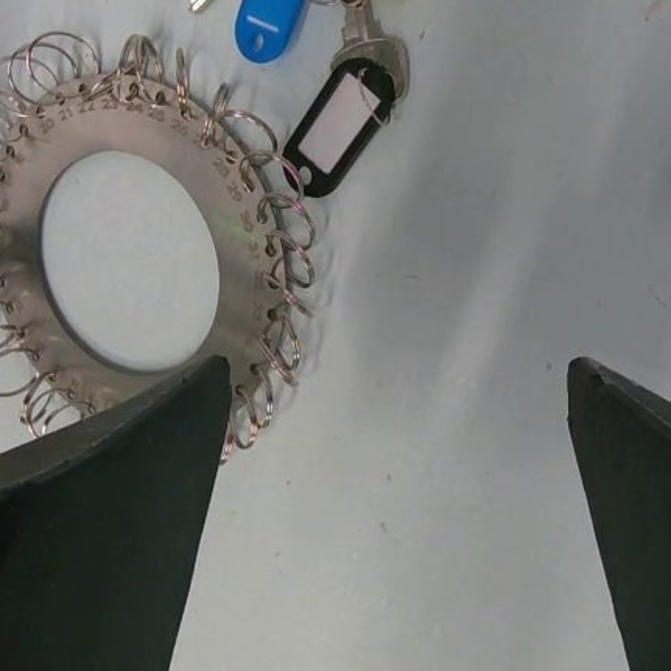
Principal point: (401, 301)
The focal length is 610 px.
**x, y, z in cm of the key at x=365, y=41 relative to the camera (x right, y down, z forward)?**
(-1.1, -8.0, 18.7)

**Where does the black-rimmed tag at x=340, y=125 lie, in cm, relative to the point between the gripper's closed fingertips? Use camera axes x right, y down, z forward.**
(-1.8, -7.3, 4.4)

